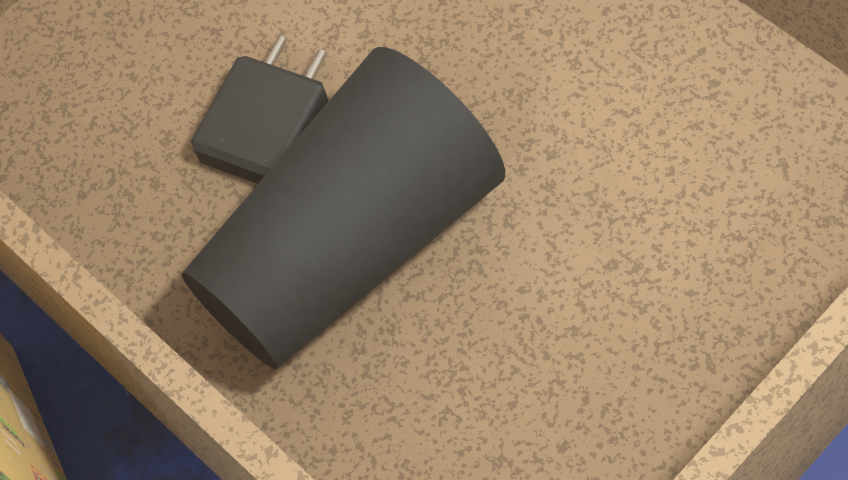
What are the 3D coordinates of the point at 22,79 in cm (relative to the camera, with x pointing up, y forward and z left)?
(6.9, 73.6, 17.3)

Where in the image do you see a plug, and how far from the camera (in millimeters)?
[258,114], 695 millimeters

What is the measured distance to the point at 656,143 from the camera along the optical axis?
68.8cm

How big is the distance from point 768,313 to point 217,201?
22.5 centimetres

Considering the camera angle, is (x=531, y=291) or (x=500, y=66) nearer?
(x=531, y=291)

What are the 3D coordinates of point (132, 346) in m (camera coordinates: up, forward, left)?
(-0.034, 0.548, 0.093)

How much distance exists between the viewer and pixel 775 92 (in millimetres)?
692

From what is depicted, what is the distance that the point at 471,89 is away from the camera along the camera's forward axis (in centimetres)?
70.9

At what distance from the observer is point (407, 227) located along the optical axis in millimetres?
632

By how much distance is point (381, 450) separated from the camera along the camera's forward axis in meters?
0.647

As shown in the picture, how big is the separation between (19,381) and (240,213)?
0.113 meters

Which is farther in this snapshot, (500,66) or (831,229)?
(500,66)

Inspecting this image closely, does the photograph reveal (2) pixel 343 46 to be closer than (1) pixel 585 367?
No

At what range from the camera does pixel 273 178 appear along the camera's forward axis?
2.079ft

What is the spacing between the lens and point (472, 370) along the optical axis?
0.656 m

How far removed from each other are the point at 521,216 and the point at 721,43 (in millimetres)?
112

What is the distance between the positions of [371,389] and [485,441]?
49 millimetres

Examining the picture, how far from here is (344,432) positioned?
652 millimetres
